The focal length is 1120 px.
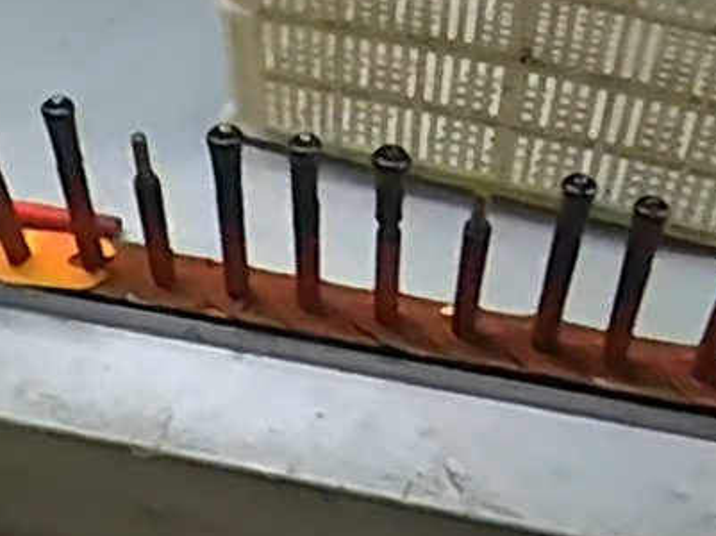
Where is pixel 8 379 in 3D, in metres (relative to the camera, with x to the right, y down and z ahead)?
(-0.224, 0.071, 0.724)

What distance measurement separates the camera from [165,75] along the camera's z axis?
42.85 inches

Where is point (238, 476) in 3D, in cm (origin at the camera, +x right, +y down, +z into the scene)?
(-7.3, 12.7, 69.3)

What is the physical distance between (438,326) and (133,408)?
0.661 ft

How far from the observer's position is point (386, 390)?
28.43 inches

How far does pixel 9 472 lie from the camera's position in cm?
73.0

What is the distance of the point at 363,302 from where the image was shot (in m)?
0.736

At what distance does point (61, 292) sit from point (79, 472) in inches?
4.75

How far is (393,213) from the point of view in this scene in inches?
26.06

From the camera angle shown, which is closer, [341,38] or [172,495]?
[172,495]

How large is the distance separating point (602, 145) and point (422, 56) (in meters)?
0.143

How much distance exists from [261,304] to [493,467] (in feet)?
0.620

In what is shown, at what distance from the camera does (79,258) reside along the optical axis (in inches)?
29.76

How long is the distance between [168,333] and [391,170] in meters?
0.205

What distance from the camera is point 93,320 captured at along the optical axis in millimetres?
747

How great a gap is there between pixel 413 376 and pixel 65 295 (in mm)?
238

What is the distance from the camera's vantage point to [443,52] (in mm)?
781

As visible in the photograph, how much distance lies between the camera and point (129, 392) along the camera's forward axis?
71.7 cm

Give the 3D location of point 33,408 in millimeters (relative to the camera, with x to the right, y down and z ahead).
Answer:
(-203, 87, 707)
